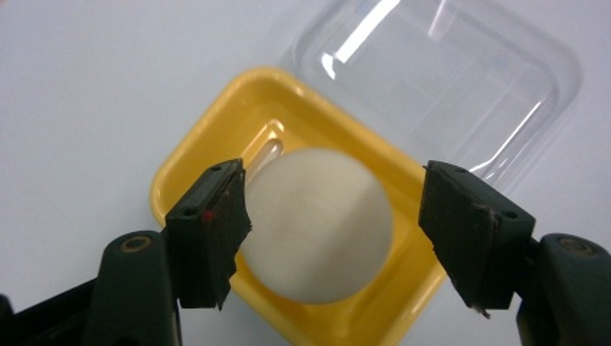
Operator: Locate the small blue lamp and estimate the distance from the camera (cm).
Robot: small blue lamp not found
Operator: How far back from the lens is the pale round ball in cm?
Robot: 13
